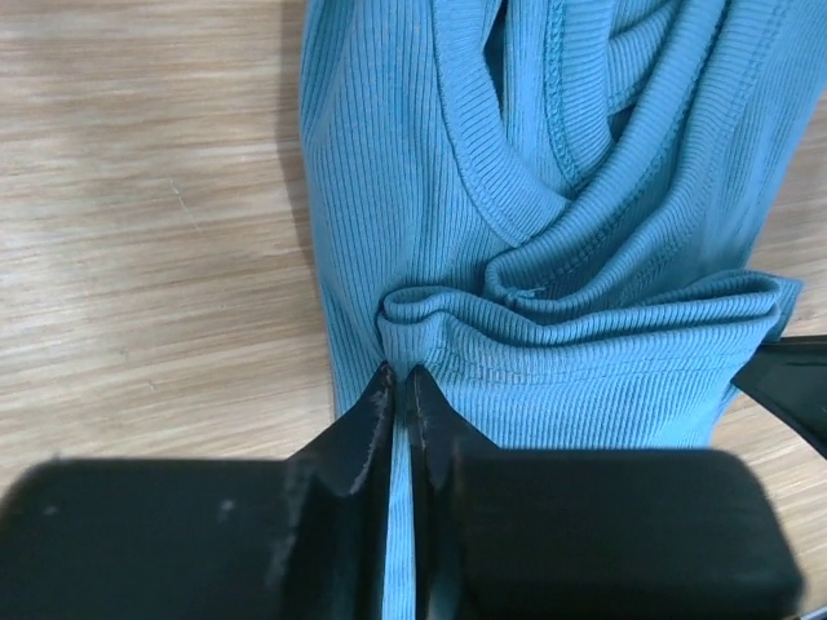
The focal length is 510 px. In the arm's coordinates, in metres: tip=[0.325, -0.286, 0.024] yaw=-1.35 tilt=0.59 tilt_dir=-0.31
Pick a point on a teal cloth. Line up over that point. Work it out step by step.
Teal cloth: pixel (544, 177)
Where the gripper would land: (393, 360)
Error right in the image ≈ 0.042 m
Error up in the image ≈ 0.054 m
Image right, in the arm's axes = (cos(yaw), sin(yaw)) = (cos(-1.35), sin(-1.35)) = (0.219, -0.976)
Image up, in the arm's axes = (-sin(yaw), cos(yaw)) = (0.976, 0.219)
Move = error right × image right + error up × image up = 0.042 × (0.219, -0.976) + 0.054 × (0.976, 0.219) = (0.062, -0.029) m
Target = tip + move = (0.325, -0.286) + (0.062, -0.029) = (0.387, -0.315) m
Distance to move = √(0.062² + (-0.029)²) = 0.068 m
Lined up already (within 0.02 m)? 0.068 ≥ 0.02, so no
